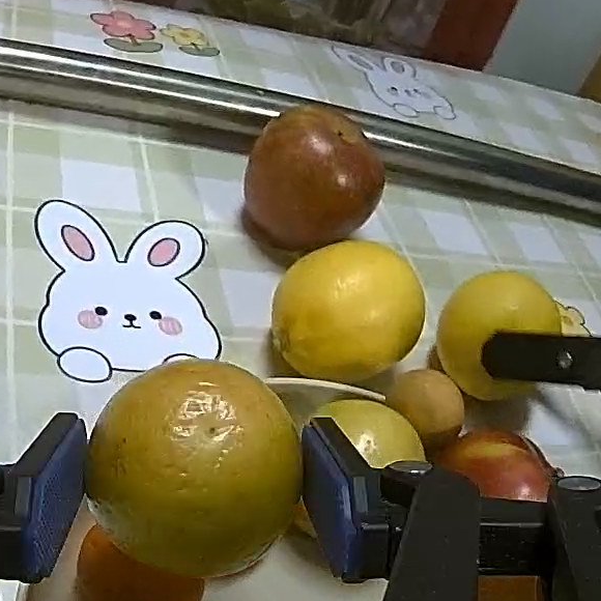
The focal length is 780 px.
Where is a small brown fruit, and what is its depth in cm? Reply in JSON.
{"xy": [425, 405], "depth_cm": 24.3}
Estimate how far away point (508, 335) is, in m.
0.28
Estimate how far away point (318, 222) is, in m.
0.33
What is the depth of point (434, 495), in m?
0.09
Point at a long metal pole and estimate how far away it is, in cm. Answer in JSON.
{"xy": [101, 73], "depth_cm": 36.8}
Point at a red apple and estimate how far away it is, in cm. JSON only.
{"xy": [313, 177], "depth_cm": 32.1}
